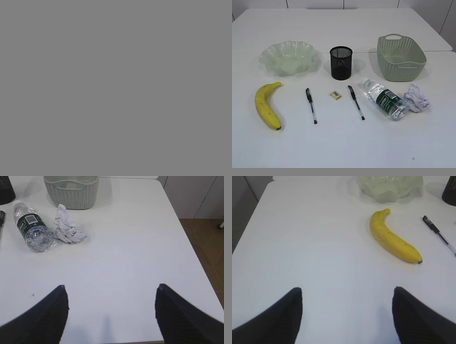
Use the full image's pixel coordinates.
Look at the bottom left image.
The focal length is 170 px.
If I'm looking through this camera, how far away is the bottle located at x=32, y=228, in m? Number only.

0.387

Verify: width of the bottle located at x=32, y=228 > 0.04 meters?

Yep

